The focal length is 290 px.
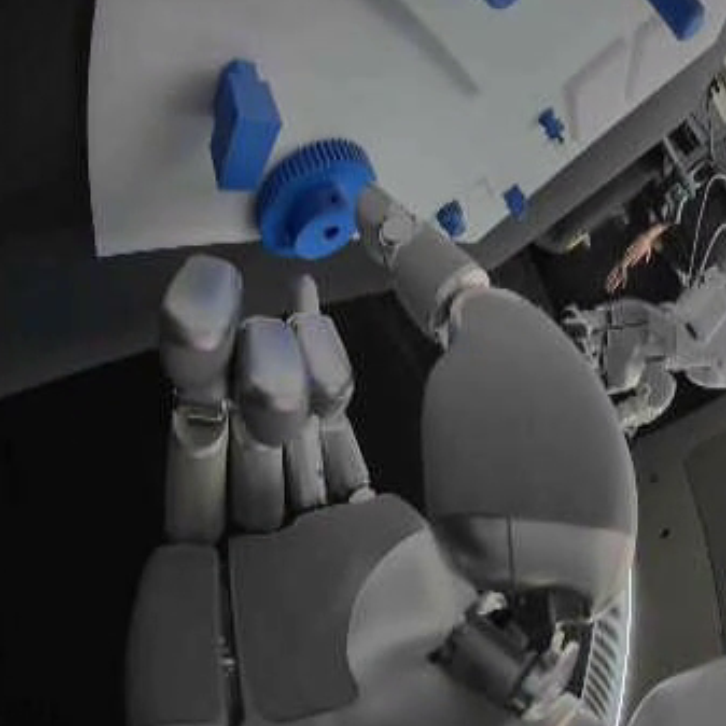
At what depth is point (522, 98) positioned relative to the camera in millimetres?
127

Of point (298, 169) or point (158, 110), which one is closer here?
point (158, 110)

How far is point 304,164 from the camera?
0.10 meters

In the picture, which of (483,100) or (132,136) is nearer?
(132,136)

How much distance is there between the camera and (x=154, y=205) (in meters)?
0.09

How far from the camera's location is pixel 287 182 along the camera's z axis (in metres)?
0.10

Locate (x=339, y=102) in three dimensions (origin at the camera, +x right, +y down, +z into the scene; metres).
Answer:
(-0.010, -0.079, 0.093)

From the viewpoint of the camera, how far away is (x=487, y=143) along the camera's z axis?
0.16m

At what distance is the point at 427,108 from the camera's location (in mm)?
114

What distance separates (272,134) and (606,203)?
167.2cm

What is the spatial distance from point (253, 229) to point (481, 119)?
0.14 m

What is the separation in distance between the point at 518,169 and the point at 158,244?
274 millimetres

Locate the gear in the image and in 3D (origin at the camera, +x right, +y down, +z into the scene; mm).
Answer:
(313, 197), at (-21, -56, 113)

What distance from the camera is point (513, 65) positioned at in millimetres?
101

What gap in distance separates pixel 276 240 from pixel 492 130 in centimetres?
14.2

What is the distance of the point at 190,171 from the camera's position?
8.7cm

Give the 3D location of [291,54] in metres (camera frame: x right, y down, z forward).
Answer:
(-0.023, -0.076, 0.069)

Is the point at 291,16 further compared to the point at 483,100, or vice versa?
the point at 483,100
